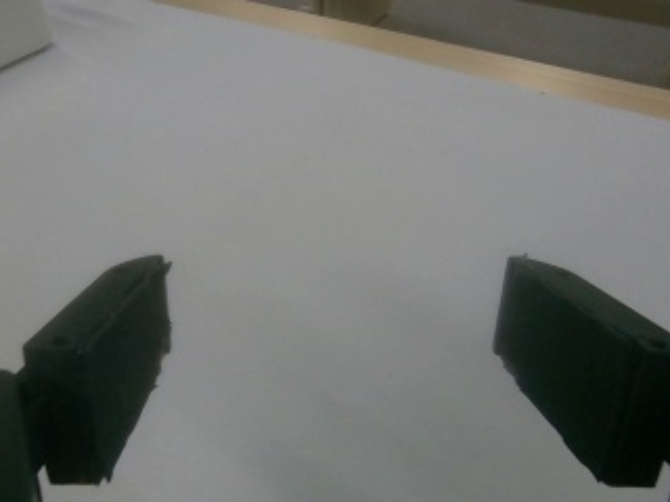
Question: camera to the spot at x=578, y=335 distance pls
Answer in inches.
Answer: It's about 3.0 in away.

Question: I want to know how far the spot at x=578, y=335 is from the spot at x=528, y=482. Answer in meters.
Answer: ~0.120 m

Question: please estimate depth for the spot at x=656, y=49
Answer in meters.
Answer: 1.656 m from the camera.

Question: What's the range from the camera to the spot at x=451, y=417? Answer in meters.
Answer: The camera is 0.182 m from the spot at x=451, y=417.

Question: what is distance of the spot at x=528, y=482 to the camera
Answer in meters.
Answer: Looks like 0.168 m.

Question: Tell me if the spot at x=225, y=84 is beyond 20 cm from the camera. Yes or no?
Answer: Yes.

